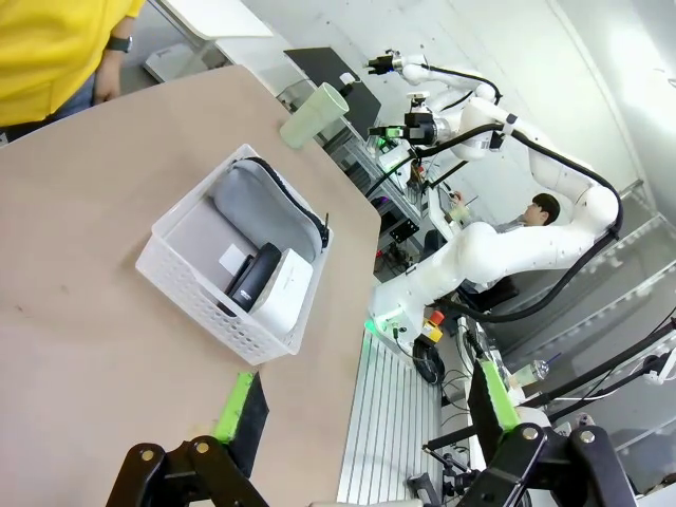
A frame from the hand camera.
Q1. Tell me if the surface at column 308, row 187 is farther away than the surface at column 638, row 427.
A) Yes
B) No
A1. B

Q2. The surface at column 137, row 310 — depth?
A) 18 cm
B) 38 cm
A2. B

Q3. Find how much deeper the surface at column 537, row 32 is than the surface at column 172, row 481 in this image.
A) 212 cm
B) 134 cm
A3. A

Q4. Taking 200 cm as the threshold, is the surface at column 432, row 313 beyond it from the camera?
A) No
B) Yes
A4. A

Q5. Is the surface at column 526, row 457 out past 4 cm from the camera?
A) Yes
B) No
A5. A

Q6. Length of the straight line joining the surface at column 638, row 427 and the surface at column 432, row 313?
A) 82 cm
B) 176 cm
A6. B

